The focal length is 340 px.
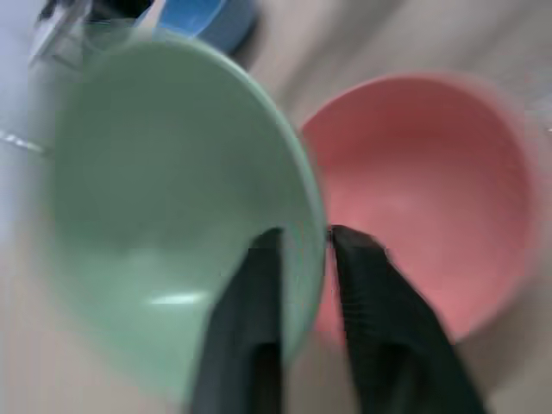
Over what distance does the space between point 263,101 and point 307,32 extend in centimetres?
24.7

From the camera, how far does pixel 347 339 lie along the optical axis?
0.077 metres

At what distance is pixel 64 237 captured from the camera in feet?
0.493

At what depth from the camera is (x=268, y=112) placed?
0.087m

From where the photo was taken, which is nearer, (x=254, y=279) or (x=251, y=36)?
(x=254, y=279)

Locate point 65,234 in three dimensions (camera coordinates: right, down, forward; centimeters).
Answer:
(-9.4, 1.2, 15.0)

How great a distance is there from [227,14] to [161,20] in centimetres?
13.1

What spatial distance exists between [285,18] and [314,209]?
0.296 meters

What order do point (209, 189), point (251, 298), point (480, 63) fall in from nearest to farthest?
point (251, 298) → point (209, 189) → point (480, 63)

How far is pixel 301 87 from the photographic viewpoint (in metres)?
0.281

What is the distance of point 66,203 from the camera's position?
0.490 feet

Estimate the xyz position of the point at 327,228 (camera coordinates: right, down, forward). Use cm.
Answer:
(1.3, 0.5, 9.0)

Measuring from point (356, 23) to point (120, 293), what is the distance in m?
0.249

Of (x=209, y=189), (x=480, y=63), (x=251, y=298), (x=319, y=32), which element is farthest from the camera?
(x=319, y=32)

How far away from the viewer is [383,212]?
0.200 m

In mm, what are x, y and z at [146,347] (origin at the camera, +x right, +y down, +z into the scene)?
(-53, 57, 137)

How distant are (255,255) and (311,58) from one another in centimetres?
24.9

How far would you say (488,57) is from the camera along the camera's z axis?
0.621 ft

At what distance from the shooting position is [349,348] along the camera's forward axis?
0.075 m

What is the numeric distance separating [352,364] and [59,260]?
137mm

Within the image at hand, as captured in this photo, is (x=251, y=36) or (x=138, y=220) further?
(x=251, y=36)

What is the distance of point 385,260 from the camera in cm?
7.7

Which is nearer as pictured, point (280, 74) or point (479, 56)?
point (479, 56)
